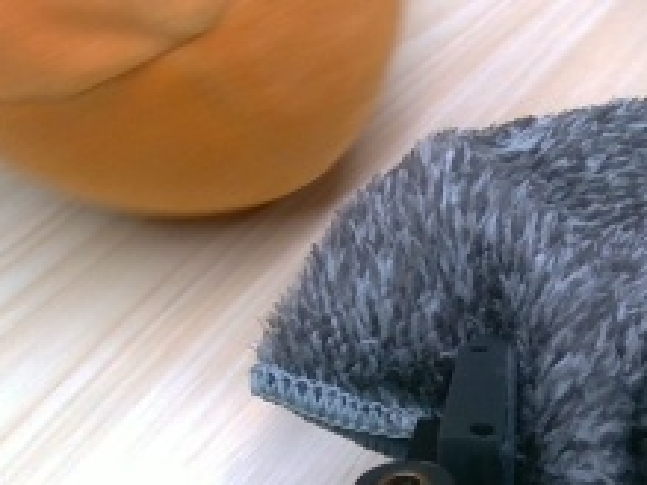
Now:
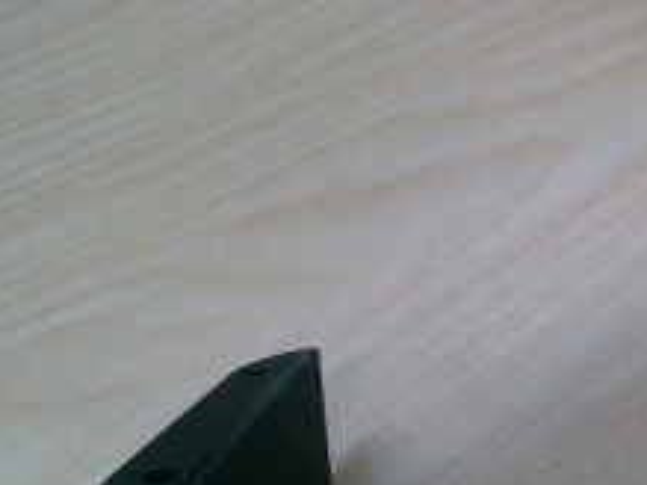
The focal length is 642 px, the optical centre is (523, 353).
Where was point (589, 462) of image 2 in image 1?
out of view
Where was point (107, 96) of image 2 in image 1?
out of view
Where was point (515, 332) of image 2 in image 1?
out of view
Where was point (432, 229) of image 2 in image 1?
out of view
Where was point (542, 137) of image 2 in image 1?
out of view
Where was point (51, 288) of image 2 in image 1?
out of view
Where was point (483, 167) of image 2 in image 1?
out of view
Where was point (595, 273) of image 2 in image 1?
out of view
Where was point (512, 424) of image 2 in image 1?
out of view
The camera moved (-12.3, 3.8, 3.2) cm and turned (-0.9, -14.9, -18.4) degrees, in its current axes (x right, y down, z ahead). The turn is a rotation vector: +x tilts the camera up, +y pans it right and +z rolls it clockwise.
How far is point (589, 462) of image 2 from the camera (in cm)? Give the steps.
Same point in image 1: out of view, so can't triangulate
Depth ≈ 10.4 cm
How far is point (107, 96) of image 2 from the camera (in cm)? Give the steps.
Same point in image 1: out of view, so can't triangulate
Depth ≈ 14.5 cm
